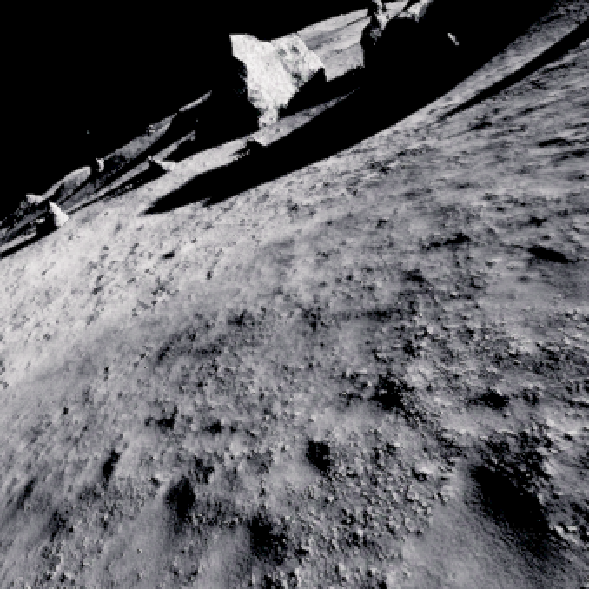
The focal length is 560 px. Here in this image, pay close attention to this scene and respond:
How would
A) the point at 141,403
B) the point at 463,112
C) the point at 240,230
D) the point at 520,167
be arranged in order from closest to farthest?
the point at 141,403 < the point at 520,167 < the point at 240,230 < the point at 463,112

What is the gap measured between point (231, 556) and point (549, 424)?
3.38 meters

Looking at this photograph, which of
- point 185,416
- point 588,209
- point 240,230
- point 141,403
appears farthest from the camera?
point 240,230

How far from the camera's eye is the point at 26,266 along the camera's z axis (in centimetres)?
3061

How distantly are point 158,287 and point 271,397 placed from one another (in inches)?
436

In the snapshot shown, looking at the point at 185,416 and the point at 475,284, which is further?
the point at 185,416

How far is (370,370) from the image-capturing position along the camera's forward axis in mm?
7416

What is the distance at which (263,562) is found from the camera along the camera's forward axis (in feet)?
17.6

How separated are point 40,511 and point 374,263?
7231 mm

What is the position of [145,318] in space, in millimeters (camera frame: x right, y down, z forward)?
(-4219, 706, 15510)

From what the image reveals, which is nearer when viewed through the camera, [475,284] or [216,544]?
[216,544]

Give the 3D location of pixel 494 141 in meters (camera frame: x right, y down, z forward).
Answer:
(5.22, -3.98, 14.88)

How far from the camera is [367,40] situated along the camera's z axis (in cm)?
4857

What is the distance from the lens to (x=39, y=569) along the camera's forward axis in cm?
721

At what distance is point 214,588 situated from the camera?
5.39 metres

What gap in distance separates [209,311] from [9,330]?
39.7ft

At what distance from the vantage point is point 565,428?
4.91 meters

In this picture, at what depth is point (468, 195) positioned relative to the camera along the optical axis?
11724 millimetres

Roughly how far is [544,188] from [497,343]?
452cm

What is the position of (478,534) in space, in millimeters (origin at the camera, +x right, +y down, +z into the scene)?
(1468, 1925, 4418)

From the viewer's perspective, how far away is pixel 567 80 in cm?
1711

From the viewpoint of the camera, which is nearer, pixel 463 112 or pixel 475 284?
pixel 475 284

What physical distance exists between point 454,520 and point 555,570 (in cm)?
92
